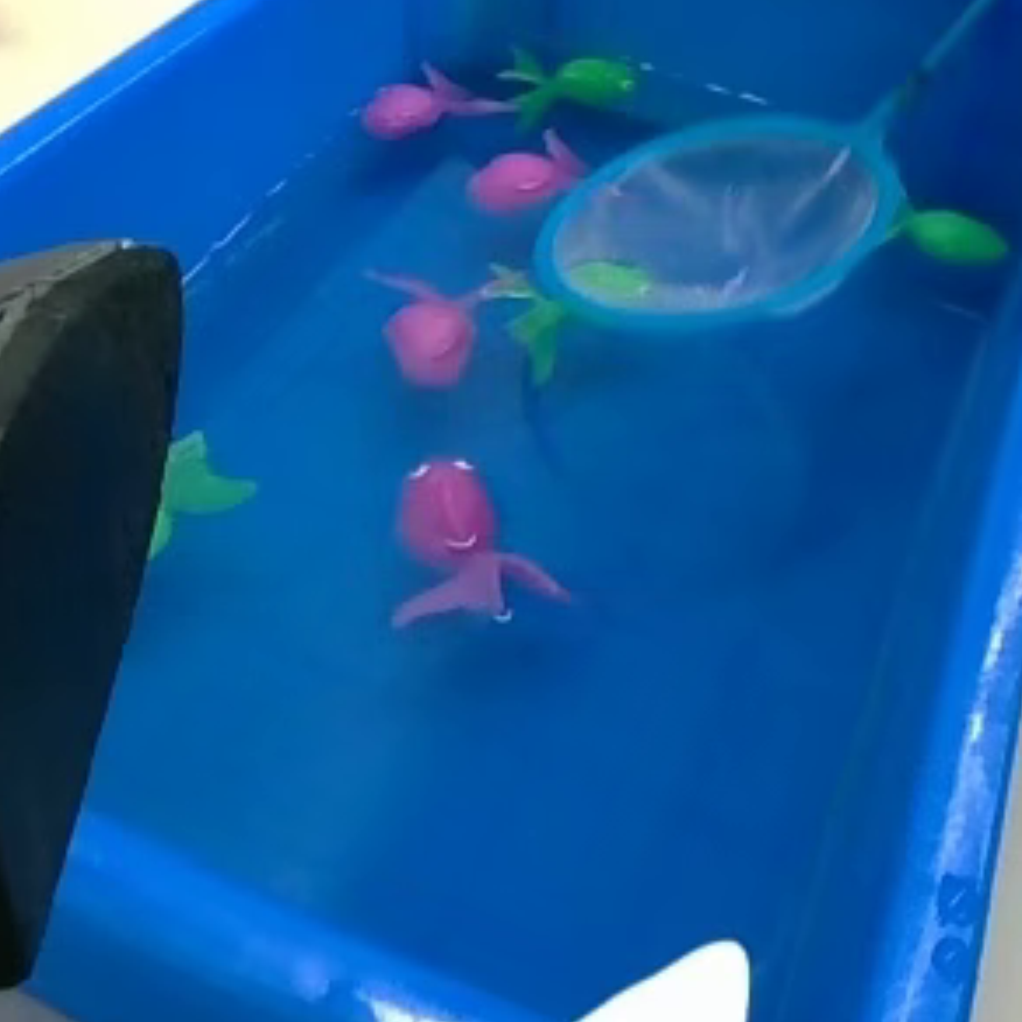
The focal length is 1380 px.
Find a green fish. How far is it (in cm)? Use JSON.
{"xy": [589, 82], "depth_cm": 39.4}
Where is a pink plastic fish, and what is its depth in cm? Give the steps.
Location: (449, 523)
Opposite edges: (471, 468), (481, 614)
Size in pixels = sqrt((481 - 471)^2 + (614 - 468)^2) = 146 px
True size: about 2.8 cm
Distance = focal length * true size / size in pixels = 1380 * 2.8 / 146 = 26.5 cm
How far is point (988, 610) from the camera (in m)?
0.18
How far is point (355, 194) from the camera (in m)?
0.36
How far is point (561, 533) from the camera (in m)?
0.27
